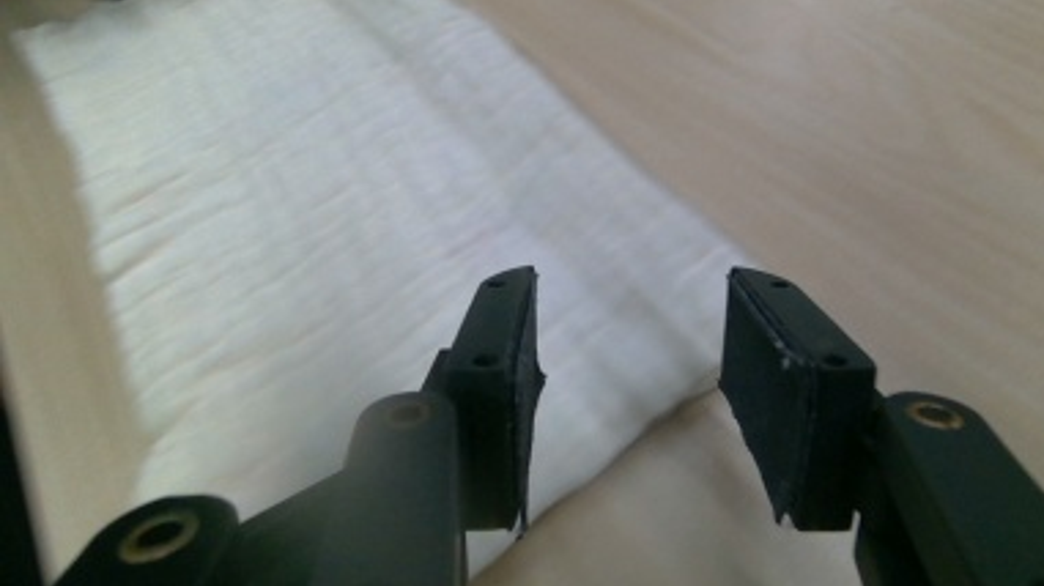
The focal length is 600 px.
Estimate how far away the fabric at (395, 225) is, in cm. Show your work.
Real size ≈ 16.2 cm
Endpoints: (107, 301), (632, 164)
Size in the image = √((632 - 107)² + (301 - 164)²) = 543 px
Depth = focal length × real size / size in the image = 600 × 16.2 / 543 = 17.9 cm
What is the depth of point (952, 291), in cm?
14.1
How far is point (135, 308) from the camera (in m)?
0.17
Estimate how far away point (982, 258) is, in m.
0.14
